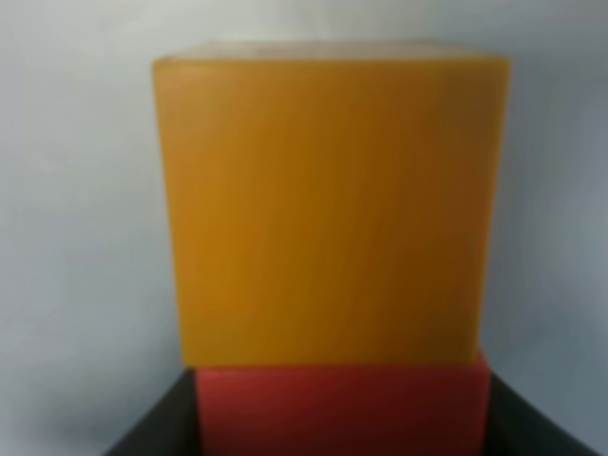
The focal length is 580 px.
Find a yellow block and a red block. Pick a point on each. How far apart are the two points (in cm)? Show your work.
Yellow block: at (330, 168), depth ≈ 8.2 cm
Red block: at (372, 410), depth ≈ 9.8 cm
Gap in the image plane ≈ 4.0 cm
Depth gap = 9.8 - 8.2 = 1.6 cm
Straight-line distance = √(gap in the image plane² + depth gap²) = √(4.0² + 1.6²) = 4.3 cm
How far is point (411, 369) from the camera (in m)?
0.094
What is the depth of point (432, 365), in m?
0.094
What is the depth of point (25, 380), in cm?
14.0
